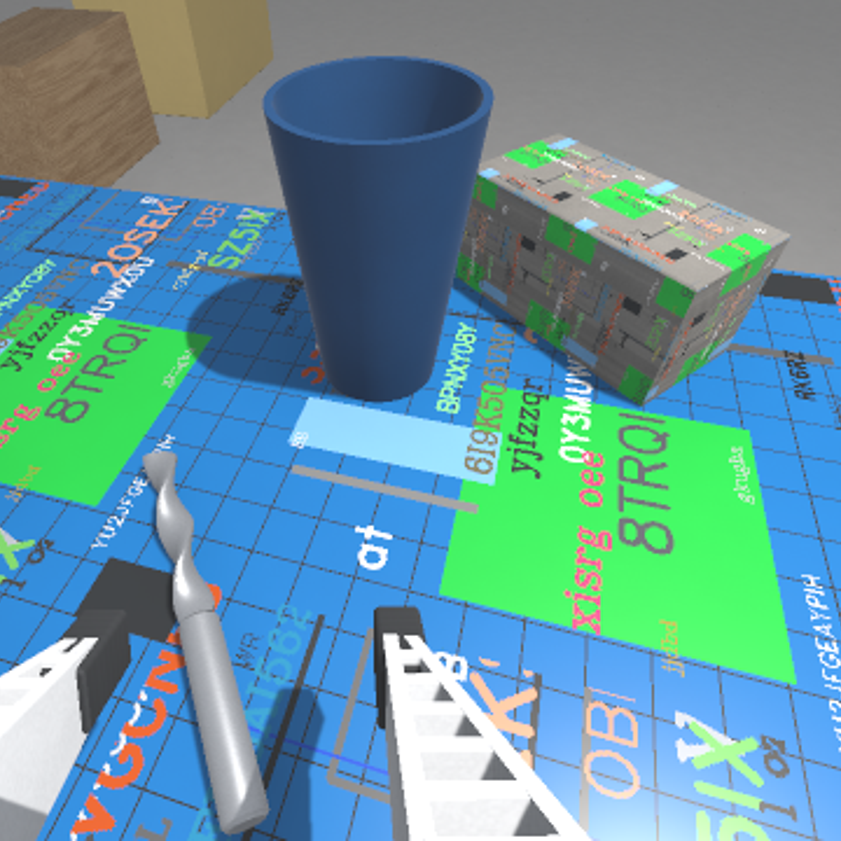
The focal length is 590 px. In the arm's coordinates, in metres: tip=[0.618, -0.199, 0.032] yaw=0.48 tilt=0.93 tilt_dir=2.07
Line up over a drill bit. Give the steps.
Drill bit: pixel (209, 664)
Spot straight below the gripper: (286, 720)
Offset right in the picture ≈ -0.021 m
Offset up in the picture ≈ 0.012 m
Picture right, in the arm's axes = (cos(yaw), sin(yaw)) = (cos(0.48), sin(0.48)) = (0.887, 0.462)
Picture up, in the arm's axes = (-sin(yaw), cos(yaw)) = (-0.462, 0.887)
Move = offset right × picture right + offset up × picture up = -0.021 × (0.887, 0.462) + 0.012 × (-0.462, 0.887) = (-0.024, 0.001) m
Goal = tip + move = (0.618, -0.199) + (-0.024, 0.001) = (0.594, -0.198) m
Length of the move = √((-0.024)² + 0.001²) = 0.024 m
Already lined up (within 0.02 m)? 0.024 ≥ 0.02, so no
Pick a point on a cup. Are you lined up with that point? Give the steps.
Cup: pixel (377, 206)
Spot straight below the gripper: (286, 720)
Offset right in the picture ≈ 0.030 m
Offset up in the picture ≈ 0.112 m
Picture right, in the arm's axes = (cos(yaw), sin(yaw)) = (cos(0.48), sin(0.48)) = (0.887, 0.462)
Picture up, in the arm's axes = (-sin(yaw), cos(yaw)) = (-0.462, 0.887)
Move = offset right × picture right + offset up × picture up = 0.030 × (0.887, 0.462) + 0.112 × (-0.462, 0.887) = (-0.025, 0.113) m
Goal = tip + move = (0.618, -0.199) + (-0.025, 0.113) = (0.593, -0.086) m
Length of the move = √((-0.025)² + 0.113²) = 0.116 m
Lined up (within 0.02 m)? 0.116 ≥ 0.02, so no
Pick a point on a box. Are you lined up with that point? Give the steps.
Box: pixel (613, 262)
Spot straight below the gripper: (286, 720)
Offset right in the picture ≈ 0.118 m
Offset up in the picture ≈ 0.139 m
Picture right, in the arm's axes = (cos(yaw), sin(yaw)) = (cos(0.48), sin(0.48)) = (0.887, 0.462)
Picture up, in the arm's axes = (-sin(yaw), cos(yaw)) = (-0.462, 0.887)
Move = offset right × picture right + offset up × picture up = 0.118 × (0.887, 0.462) + 0.139 × (-0.462, 0.887) = (0.040, 0.178) m
Goal = tip + move = (0.618, -0.199) + (0.040, 0.178) = (0.658, -0.021) m
Length of the move = √(0.040² + 0.178²) = 0.182 m
Lined up (within 0.02 m)? 0.182 ≥ 0.02, so no
